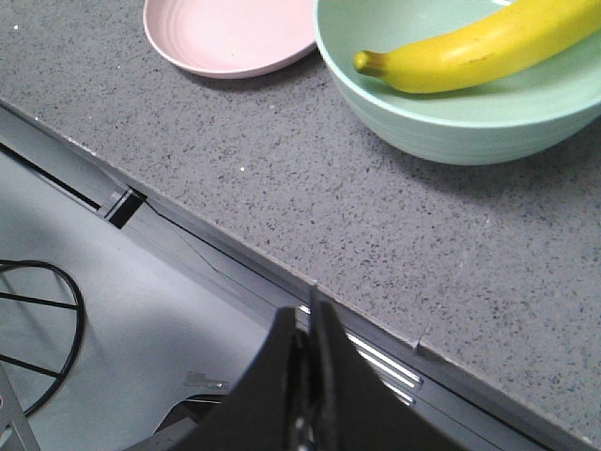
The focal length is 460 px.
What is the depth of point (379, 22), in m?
0.335
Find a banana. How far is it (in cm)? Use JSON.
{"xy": [527, 32], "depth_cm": 28.3}
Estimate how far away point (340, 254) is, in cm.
31.2
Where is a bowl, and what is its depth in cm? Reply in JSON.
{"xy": [551, 86], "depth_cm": 31.7}
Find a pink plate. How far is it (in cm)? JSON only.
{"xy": [213, 38], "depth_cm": 42.6}
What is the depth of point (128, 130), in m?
0.400
